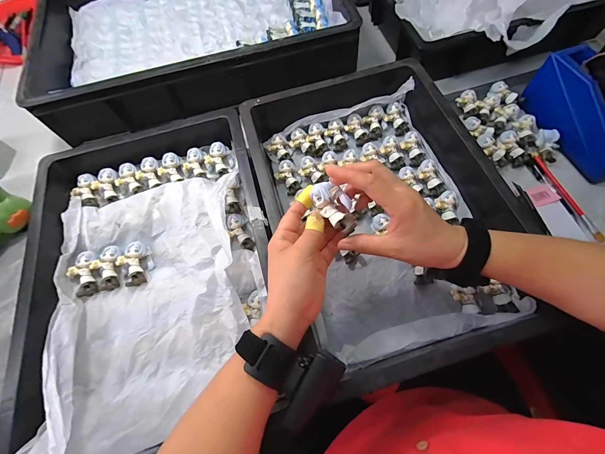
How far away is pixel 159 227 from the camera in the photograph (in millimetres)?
432

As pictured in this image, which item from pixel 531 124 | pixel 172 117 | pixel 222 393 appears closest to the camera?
pixel 222 393

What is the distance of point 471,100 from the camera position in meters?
0.50

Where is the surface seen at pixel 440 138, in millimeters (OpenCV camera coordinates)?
(232, -147, 468)

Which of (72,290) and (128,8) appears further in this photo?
(128,8)

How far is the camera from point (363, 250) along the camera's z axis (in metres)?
0.28

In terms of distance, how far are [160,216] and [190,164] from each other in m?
0.10

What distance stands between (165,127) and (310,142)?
23.2 cm

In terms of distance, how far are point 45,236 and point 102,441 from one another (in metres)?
0.27

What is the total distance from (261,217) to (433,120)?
13.57 inches

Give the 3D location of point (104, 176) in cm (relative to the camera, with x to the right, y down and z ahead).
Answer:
(-30.9, -7.8, 46.1)

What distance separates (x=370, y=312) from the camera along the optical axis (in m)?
0.39

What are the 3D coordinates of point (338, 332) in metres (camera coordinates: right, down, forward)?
(0.049, 0.142, 0.378)

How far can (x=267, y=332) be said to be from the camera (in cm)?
24.7

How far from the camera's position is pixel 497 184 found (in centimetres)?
35.4

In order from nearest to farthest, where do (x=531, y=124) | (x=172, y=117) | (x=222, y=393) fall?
(x=222, y=393) → (x=531, y=124) → (x=172, y=117)

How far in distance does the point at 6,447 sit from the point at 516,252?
54.5 cm

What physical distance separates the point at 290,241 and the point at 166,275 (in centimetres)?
22.1

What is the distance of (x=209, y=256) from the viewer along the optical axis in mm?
379

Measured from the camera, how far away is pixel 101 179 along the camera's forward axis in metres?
0.46

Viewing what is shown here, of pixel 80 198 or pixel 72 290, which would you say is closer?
pixel 72 290

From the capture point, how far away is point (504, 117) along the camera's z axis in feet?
1.56

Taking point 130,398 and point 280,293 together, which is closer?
point 280,293
